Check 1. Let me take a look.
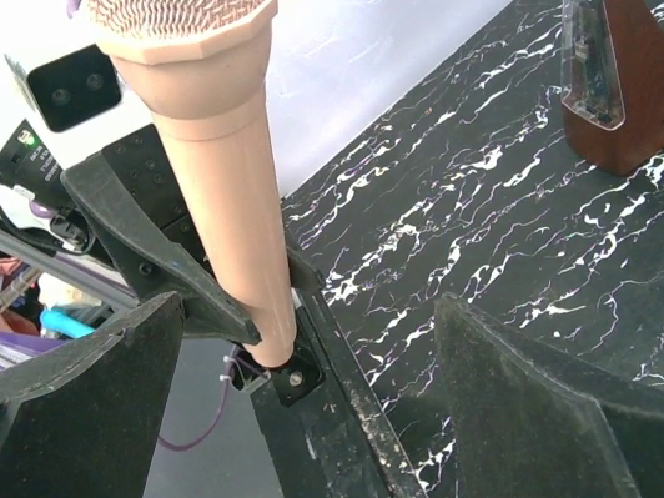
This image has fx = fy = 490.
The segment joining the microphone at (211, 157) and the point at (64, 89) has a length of 13.2 centimetres.
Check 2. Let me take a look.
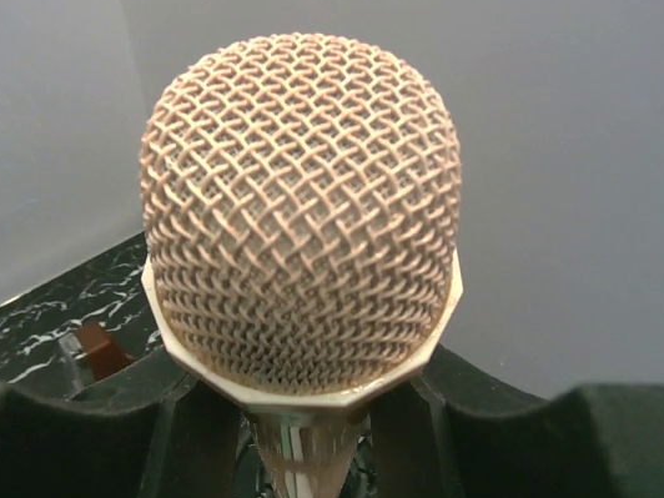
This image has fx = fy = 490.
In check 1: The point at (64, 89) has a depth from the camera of 22.4 centimetres.
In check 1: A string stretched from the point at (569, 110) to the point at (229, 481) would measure 60.0 centimetres.
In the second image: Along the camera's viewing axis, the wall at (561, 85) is 33.8 centimetres out.
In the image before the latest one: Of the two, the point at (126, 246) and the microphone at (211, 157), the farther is the point at (126, 246).
